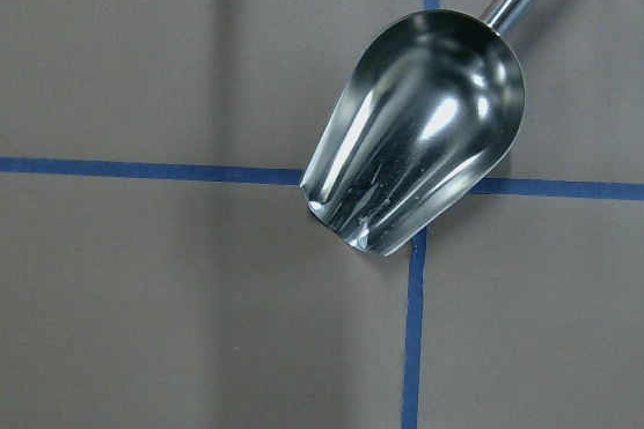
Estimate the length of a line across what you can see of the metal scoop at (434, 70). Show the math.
Physical span ≈ 9.2 cm
Opposite edges: (373, 40), (522, 115)
Span in pixels = √((522 - 373)² + (115 - 40)²) = 167 px
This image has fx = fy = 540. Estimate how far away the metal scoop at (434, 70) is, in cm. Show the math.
Depth = focal length · physical span / span in pixels = 540 · 9.2 / 167 = 29.7 cm
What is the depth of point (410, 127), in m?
0.31
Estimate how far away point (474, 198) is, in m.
0.34
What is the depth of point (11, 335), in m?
0.35
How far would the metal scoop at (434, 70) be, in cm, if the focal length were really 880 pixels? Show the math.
Depth = focal length · physical span / span in pixels = 880 · 9.2 / 167 = 48.5 cm
